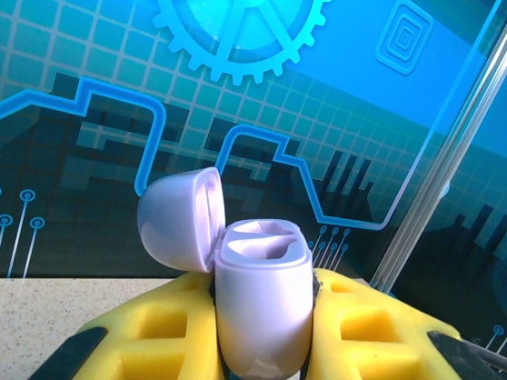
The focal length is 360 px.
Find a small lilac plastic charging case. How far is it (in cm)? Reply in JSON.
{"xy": [275, 309], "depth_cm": 6.4}
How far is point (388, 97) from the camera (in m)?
0.69
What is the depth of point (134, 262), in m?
0.57
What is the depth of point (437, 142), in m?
0.82
